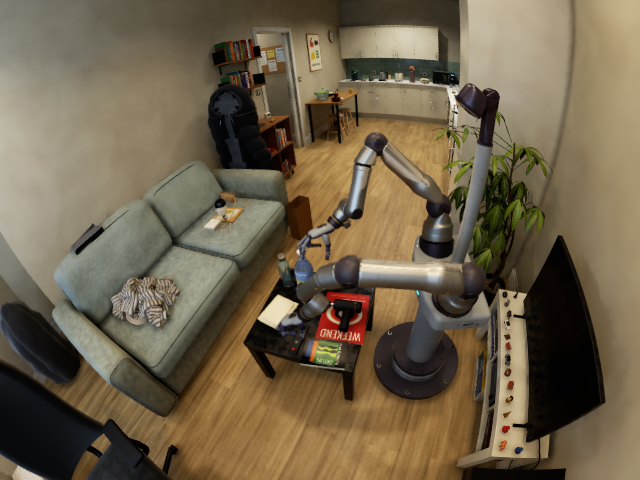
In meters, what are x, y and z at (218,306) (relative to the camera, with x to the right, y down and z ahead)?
(-0.672, 0.440, 1.689)

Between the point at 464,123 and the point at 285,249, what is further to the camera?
the point at 285,249

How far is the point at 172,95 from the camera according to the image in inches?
79.50

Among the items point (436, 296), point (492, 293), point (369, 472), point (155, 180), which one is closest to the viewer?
point (436, 296)

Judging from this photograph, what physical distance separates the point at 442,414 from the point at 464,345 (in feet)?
1.655

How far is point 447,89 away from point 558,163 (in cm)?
403.3

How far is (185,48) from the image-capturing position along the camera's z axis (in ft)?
6.396

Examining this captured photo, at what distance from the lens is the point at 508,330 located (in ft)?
3.634

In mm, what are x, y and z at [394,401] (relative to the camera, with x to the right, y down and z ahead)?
(427, 925, 1337)

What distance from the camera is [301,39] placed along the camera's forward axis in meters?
3.735

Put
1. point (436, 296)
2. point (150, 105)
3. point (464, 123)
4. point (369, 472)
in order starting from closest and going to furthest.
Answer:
point (436, 296)
point (369, 472)
point (464, 123)
point (150, 105)

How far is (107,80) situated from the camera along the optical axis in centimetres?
138.6

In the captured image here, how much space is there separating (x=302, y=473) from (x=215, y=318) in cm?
110.4

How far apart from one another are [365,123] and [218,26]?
397.4 cm

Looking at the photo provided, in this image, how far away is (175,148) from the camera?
223.2 cm

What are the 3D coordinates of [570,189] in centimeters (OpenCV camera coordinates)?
(135.5, -27.3, 102.0)

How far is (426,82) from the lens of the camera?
15.808ft

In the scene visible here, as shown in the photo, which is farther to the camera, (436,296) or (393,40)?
(393,40)

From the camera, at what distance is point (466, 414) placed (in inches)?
46.52

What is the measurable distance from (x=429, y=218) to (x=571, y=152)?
1000mm

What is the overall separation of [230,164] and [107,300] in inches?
70.17

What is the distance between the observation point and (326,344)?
3.907 feet

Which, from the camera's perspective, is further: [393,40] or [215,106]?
[393,40]
